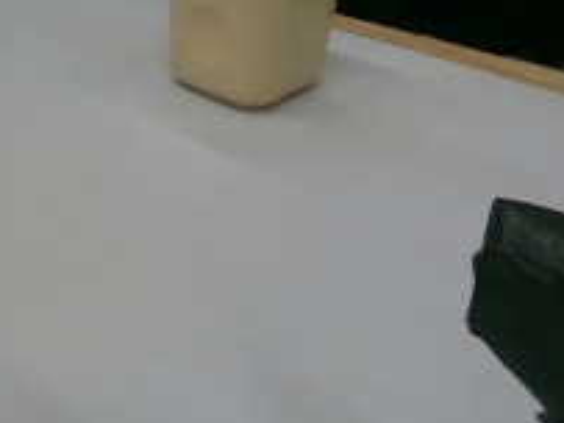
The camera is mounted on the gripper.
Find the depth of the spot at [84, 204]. 27.3 cm
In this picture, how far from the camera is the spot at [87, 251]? 24.6 cm
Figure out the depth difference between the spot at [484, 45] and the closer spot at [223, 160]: 150.6 cm
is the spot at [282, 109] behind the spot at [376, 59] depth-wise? No
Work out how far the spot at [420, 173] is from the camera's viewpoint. 33.1 cm
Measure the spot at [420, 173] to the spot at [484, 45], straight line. 163.3 cm
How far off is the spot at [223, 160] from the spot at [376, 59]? 18.8 cm
